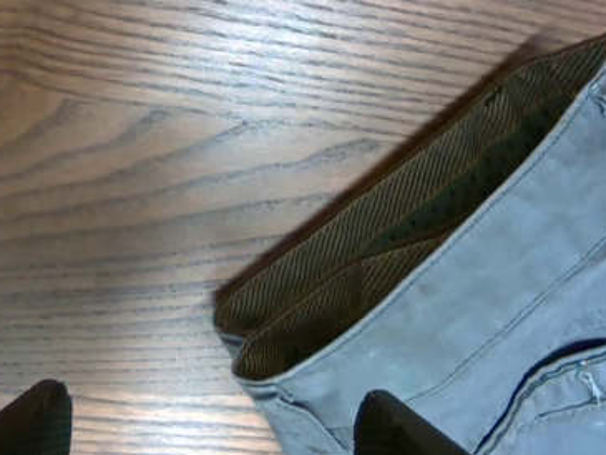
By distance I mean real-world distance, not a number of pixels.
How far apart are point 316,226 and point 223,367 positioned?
0.073 metres

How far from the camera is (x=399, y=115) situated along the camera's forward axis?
219mm

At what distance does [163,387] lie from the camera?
0.225 m

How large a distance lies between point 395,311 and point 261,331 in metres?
0.054

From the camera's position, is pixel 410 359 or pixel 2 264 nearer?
pixel 2 264

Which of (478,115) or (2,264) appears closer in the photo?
(2,264)

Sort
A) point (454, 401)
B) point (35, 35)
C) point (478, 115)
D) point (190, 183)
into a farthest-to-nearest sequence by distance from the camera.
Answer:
point (454, 401) > point (478, 115) > point (190, 183) > point (35, 35)

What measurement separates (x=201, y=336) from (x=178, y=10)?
12.8 centimetres

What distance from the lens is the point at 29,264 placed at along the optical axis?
19.3cm

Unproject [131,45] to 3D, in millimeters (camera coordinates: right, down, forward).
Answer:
(-60, -64, 181)

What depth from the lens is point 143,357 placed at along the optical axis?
0.717 feet

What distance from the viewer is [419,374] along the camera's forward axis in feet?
0.785

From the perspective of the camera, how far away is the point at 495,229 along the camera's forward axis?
22.9 centimetres

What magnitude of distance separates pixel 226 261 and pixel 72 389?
3.33 inches

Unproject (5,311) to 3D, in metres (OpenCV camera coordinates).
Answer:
(-0.116, 0.033, 0.196)

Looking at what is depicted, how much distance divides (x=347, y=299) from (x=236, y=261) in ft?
0.157

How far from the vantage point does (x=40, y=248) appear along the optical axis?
193 millimetres

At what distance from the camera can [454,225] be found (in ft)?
0.754

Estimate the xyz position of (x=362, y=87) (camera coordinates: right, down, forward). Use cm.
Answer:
(2.2, -5.3, 21.1)

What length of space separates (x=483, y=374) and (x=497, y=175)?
0.089 metres

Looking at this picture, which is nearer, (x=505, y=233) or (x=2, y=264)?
(x=2, y=264)

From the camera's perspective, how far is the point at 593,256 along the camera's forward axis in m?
0.249

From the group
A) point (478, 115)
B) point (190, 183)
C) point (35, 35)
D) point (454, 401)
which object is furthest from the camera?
point (454, 401)
